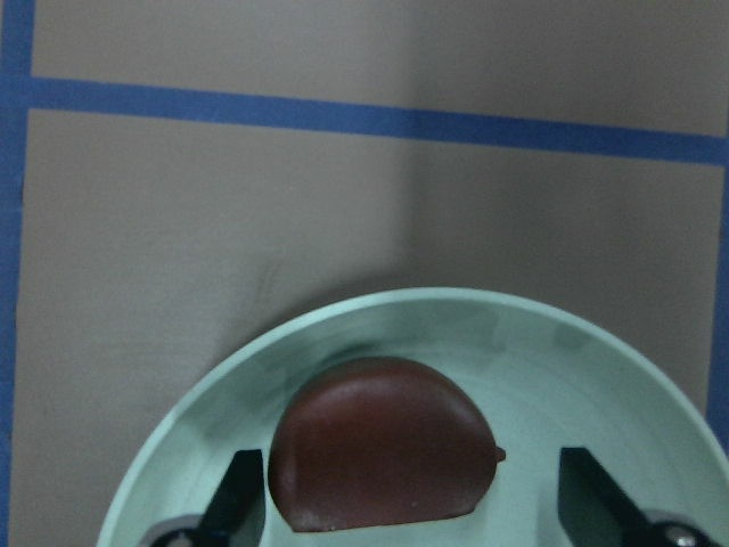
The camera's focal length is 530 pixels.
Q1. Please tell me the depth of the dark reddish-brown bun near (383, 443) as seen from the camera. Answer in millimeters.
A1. 138 millimeters.

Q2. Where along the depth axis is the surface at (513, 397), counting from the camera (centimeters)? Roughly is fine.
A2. 17 centimeters.

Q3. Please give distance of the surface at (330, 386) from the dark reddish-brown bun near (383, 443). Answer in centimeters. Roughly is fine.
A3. 2 centimeters.

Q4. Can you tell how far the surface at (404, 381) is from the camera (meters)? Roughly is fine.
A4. 0.14 meters.

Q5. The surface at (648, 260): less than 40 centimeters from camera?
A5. Yes.

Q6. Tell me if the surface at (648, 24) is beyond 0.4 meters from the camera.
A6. No.

